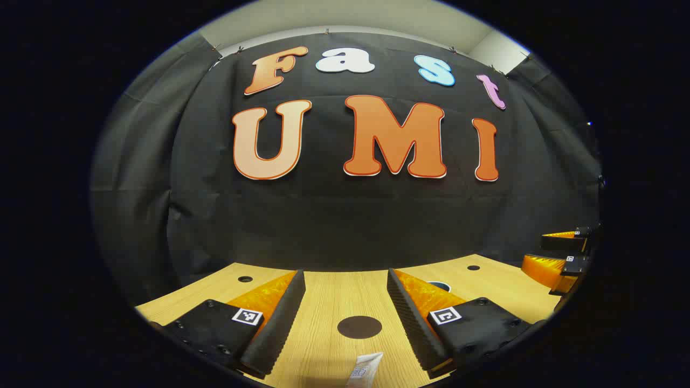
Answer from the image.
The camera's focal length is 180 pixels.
### What is the distance between the camera and the point at [294, 113]?
[A] 46.3 centimetres
[B] 29.3 centimetres
[A]

### Please report the distance between the lens and the point at [449, 210].
[A] 84.0 centimetres
[B] 53.8 centimetres
[B]

### the camera and the point at [317, 76] less than 20 centimetres apart?
[A] Yes
[B] No
[B]

### Which is closer: the point at [442, 241], the point at [316, 80]?
[A] the point at [316, 80]
[B] the point at [442, 241]
[A]

### the depth at the point at [297, 257]?
[A] 38.4 centimetres
[B] 54.1 centimetres
[B]

### need distance the point at [442, 241] to the point at [451, 181]
[A] 213.8 centimetres
[B] 25.0 centimetres
[C] 104.6 centimetres
[D] 51.1 centimetres
[B]

